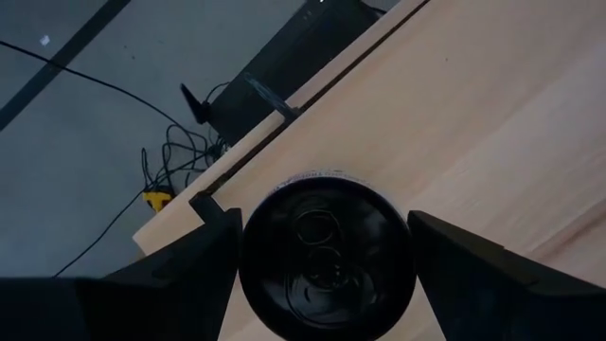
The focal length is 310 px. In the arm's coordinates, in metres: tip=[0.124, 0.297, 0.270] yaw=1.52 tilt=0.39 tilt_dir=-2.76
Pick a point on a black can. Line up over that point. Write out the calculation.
Black can: pixel (327, 266)
Where the gripper would land: (333, 227)
Gap right in the picture: about -0.001 m
Gap up in the picture: about -0.009 m
Picture right, in the arm's axes = (cos(yaw), sin(yaw)) = (cos(1.52), sin(1.52)) = (0.051, 0.999)
Picture up, in the arm's axes = (-sin(yaw), cos(yaw)) = (-0.999, 0.051)
Move = gap right * picture right + gap up * picture up = -0.001 * (0.051, 0.999) + (-0.009) * (-0.999, 0.051) = (0.009, -0.001) m
Target = tip + move = (0.124, 0.297) + (0.009, -0.001) = (0.133, 0.296) m
Distance to move = sqrt(0.009^2 + (-0.001)^2) = 0.009 m
Lined up already (within 0.02 m)? 0.009 < 0.02, so yes
